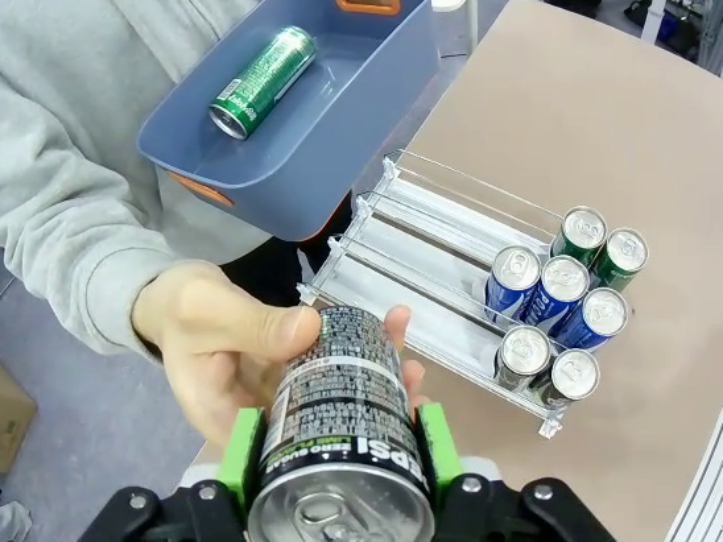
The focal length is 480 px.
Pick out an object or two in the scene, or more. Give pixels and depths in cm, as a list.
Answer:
- green can [260,81]: 45.1 cm
- black can [341,397]: 12.8 cm

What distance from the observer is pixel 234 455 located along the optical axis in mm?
117

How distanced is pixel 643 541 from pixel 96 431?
1.755 metres

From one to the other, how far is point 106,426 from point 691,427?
5.841 ft

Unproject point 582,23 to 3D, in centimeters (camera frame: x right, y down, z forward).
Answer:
(44.4, -49.5, 78.8)

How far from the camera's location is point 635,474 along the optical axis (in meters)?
0.491

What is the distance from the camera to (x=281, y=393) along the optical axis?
0.475ft

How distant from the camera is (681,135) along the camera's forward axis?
2.164ft

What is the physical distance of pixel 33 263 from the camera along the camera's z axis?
343 mm

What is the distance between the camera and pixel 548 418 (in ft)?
1.725

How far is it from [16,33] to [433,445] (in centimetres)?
45.8

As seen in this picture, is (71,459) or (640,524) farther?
(71,459)

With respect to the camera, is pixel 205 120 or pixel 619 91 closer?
pixel 205 120

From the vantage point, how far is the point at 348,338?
16.8cm

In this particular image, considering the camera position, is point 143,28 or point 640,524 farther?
point 640,524

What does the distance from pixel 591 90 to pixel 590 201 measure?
0.766ft

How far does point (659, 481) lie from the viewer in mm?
479

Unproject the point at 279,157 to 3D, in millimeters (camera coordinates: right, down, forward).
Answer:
(-82, -114, 464)
